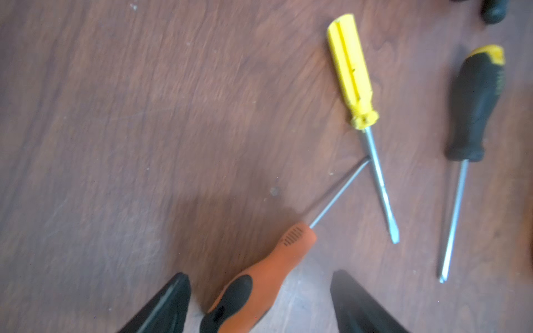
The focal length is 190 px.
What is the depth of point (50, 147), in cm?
9.6
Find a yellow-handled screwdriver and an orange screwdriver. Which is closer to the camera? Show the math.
Yellow-handled screwdriver: at (343, 37), depth ≈ 12.1 cm
Orange screwdriver: at (247, 297), depth ≈ 10.0 cm
Depths: 10.0 < 12.1
Answer: orange screwdriver
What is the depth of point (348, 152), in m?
0.141
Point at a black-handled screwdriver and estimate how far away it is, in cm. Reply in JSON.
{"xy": [478, 83], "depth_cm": 14.9}
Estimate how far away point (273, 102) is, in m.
0.126
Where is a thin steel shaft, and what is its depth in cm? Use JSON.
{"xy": [447, 259], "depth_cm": 16.7}
